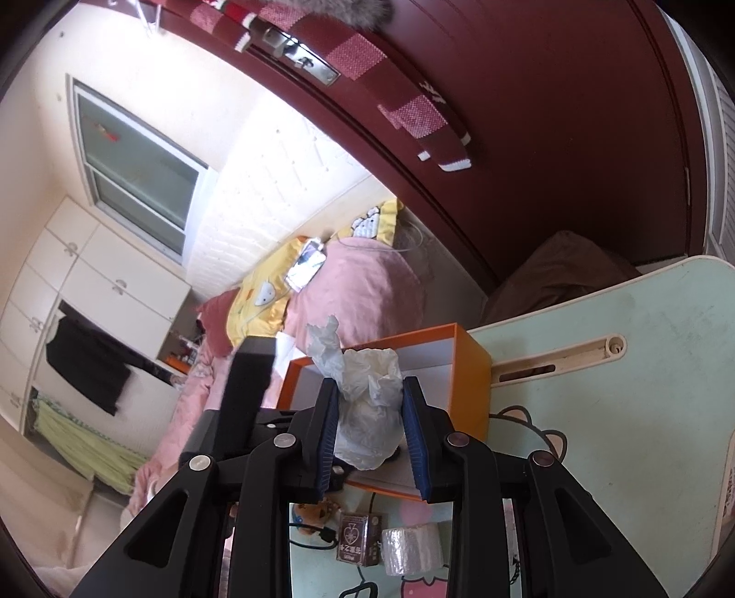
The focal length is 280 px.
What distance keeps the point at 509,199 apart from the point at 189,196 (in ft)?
3.931

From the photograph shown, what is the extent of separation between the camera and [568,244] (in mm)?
493

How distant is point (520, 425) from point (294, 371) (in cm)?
27.6

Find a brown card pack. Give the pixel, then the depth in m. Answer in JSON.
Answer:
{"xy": [359, 538], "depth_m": 0.198}

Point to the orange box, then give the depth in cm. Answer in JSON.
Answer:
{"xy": [470, 382], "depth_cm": 19.3}

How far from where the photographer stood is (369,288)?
2.008 ft

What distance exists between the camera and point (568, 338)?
0.610ft

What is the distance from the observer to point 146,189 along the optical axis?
988mm

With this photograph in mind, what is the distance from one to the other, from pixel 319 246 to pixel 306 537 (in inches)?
29.50

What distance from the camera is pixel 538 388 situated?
0.187 meters

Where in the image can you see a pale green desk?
(643, 368)

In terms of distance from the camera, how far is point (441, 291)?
30.57 inches

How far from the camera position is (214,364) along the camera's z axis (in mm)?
1512

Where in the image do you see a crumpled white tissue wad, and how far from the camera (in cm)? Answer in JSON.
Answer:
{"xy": [367, 405], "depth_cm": 11.0}

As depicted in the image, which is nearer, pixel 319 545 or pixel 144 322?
pixel 319 545

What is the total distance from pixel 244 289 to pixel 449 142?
1036 millimetres

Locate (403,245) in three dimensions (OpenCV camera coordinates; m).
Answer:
(0.091, -0.168, 0.692)

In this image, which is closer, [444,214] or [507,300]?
[507,300]

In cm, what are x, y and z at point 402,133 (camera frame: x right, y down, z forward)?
(7.1, -36.1, 48.5)

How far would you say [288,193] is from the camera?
0.781 metres

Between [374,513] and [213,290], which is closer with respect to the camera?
[374,513]
